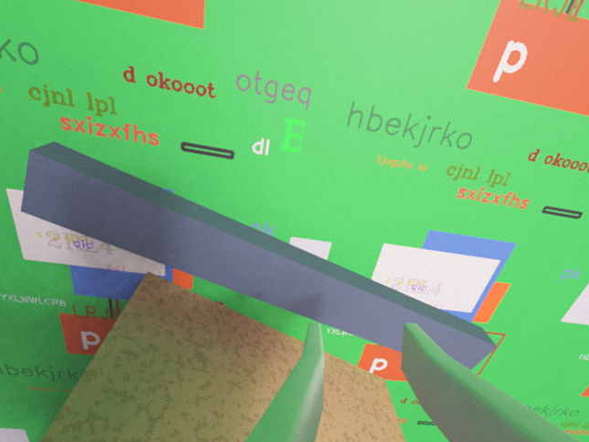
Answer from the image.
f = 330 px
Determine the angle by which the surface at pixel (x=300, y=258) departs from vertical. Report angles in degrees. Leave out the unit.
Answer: 1
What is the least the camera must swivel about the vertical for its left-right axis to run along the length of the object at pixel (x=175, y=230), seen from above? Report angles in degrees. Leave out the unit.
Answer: 28
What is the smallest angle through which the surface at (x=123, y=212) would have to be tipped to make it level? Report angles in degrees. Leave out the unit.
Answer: 0
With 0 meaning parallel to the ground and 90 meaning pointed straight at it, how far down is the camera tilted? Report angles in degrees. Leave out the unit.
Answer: 65
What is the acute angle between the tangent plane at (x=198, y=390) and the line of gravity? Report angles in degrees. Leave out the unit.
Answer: 0
